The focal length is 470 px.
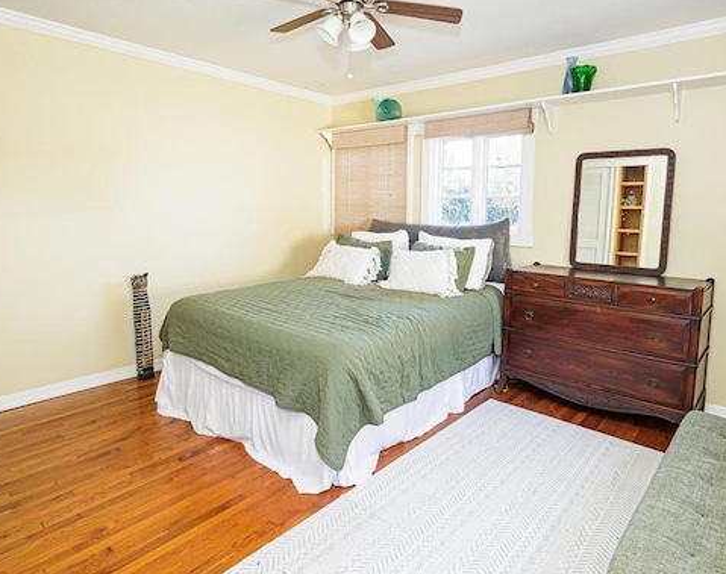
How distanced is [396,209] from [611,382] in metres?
2.29

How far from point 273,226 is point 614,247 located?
2806mm

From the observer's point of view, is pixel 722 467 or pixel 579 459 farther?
pixel 579 459

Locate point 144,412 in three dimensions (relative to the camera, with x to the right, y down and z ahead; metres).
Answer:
(-1.40, 0.80, 2.95)

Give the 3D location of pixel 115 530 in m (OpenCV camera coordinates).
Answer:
(-1.03, 1.00, 1.93)

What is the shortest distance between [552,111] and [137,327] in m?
3.47

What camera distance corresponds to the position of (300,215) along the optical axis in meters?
4.76

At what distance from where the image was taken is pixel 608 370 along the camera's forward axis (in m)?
3.02

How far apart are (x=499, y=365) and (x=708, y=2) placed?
2.44 meters

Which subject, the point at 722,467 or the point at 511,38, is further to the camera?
the point at 511,38

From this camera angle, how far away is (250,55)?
3397 millimetres

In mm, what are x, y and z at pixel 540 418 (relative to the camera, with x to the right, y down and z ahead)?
(1079, 806, 3119)

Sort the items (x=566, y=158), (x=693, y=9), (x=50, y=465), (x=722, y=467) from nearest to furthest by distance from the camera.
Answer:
1. (x=722, y=467)
2. (x=50, y=465)
3. (x=693, y=9)
4. (x=566, y=158)

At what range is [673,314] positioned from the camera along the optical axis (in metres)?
2.81

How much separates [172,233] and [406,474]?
8.21 feet

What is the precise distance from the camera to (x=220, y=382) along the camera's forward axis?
2.64m

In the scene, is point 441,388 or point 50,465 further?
point 441,388

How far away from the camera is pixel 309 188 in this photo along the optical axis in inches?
190

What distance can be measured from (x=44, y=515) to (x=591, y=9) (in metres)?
3.80

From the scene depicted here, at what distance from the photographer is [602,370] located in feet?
9.98

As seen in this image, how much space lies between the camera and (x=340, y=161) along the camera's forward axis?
4.87m

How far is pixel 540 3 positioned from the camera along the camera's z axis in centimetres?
264

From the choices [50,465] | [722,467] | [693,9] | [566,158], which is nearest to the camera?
[722,467]
